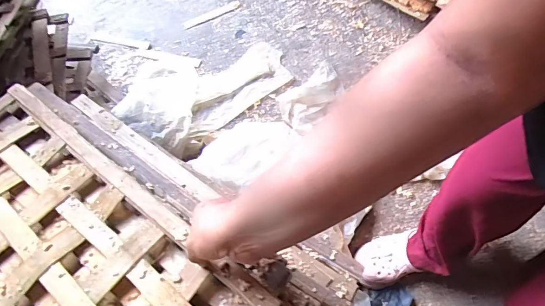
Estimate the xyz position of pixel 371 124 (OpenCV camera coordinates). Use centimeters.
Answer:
(6.9, -2.0, 25.9)

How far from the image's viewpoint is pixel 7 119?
1.890ft

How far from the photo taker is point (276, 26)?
54.83 inches

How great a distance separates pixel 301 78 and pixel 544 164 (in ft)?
3.306

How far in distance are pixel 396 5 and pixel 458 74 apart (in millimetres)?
1246

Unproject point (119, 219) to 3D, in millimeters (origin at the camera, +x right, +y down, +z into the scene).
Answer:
(-194, 85, 467)

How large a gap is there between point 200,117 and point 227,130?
10.3cm

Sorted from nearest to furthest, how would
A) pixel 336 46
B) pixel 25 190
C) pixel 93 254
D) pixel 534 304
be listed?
pixel 93 254
pixel 25 190
pixel 534 304
pixel 336 46

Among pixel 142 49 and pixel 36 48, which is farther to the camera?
pixel 142 49

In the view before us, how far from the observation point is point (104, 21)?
55.10 inches

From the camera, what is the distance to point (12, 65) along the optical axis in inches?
28.60

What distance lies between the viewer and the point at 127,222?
1.524ft

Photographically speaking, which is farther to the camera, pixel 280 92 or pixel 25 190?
pixel 280 92

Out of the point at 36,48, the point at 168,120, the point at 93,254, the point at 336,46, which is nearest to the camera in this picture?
the point at 93,254

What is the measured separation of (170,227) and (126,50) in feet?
3.580

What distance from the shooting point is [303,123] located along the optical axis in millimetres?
1083

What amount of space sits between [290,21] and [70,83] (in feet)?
2.704

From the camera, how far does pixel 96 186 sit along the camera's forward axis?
50.1 centimetres

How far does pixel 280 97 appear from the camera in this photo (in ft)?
3.818

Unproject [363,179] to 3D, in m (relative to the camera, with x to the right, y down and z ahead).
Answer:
(0.067, 0.020, 0.275)

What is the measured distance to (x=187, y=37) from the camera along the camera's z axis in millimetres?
1349

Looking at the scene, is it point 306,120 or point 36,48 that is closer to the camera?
point 36,48

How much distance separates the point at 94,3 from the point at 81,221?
1.312 meters
